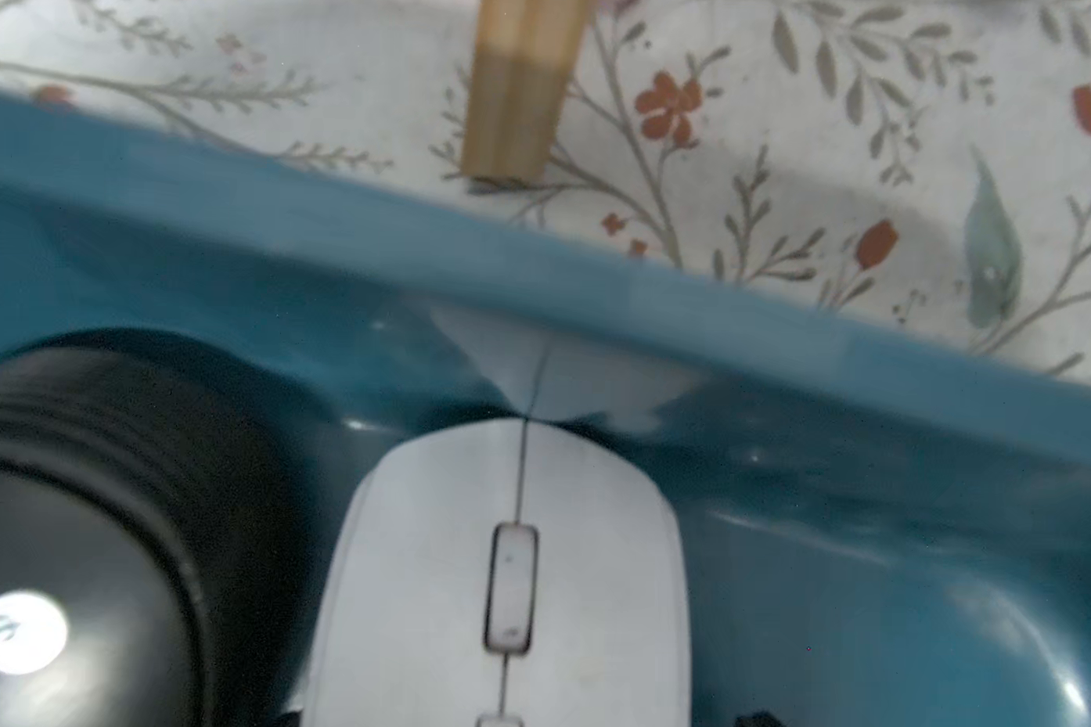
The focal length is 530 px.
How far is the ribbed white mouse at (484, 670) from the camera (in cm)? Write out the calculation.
Physical span ≈ 5.4 cm
Edge pixels: (308, 668), (689, 673)
Span in pixels = √((689 - 308)² + (673 - 668)²) = 381 px
Distance from the camera = focal length · physical span / span in pixels = 530 · 5.4 / 381 = 7.5 cm
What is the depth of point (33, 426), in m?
0.066
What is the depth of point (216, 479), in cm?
7.4
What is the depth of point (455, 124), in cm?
9.9
